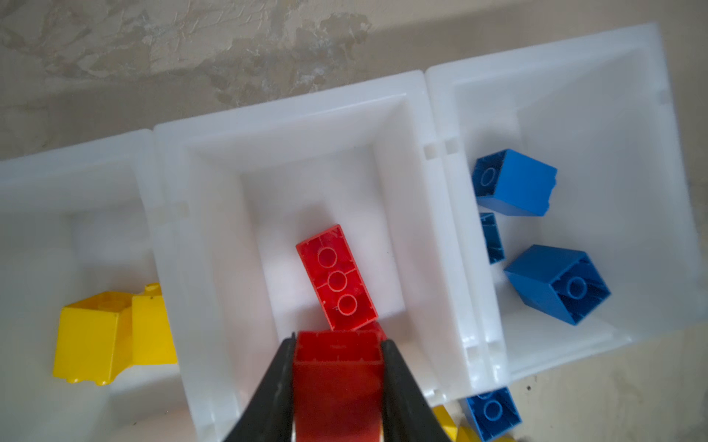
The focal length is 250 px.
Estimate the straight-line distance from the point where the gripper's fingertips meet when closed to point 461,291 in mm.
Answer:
57

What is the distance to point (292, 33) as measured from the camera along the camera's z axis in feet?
0.593

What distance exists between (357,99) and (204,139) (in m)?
0.065

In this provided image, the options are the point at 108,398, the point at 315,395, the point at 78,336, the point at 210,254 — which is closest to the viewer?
the point at 315,395

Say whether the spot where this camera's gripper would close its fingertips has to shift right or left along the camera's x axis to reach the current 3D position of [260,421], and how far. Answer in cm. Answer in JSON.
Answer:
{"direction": "left", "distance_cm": 2.0}

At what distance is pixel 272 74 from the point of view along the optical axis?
180mm

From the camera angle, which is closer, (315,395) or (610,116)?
(315,395)

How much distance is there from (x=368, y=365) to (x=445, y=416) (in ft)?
0.466

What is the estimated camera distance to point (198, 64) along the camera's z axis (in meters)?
0.176

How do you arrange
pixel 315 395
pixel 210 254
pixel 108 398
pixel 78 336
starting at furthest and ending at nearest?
pixel 108 398 → pixel 78 336 → pixel 210 254 → pixel 315 395

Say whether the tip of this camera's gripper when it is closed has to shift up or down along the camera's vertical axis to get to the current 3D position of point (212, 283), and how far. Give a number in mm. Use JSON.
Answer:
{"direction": "up", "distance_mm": 25}

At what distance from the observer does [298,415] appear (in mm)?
79

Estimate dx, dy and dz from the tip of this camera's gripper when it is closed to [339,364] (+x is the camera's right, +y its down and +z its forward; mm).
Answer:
(-2, -6, -16)

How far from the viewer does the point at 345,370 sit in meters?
0.079

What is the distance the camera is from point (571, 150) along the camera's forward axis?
16.8 cm

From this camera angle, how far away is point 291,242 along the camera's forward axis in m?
0.176

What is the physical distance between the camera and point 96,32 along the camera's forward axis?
6.76 inches

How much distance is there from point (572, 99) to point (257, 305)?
0.230 m

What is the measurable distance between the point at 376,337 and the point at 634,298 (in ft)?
0.573

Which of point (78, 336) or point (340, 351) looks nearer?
point (340, 351)

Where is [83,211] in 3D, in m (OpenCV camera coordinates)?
(-0.173, -0.002, 0.164)

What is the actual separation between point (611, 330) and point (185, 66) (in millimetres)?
334

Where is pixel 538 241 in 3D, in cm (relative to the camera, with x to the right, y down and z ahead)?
(15.0, 1.9, 19.1)

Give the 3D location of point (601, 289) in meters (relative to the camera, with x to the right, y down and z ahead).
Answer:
(0.163, 0.044, 0.156)

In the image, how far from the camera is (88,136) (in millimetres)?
171

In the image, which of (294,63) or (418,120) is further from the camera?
(294,63)

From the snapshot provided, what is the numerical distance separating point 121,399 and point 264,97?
220 millimetres
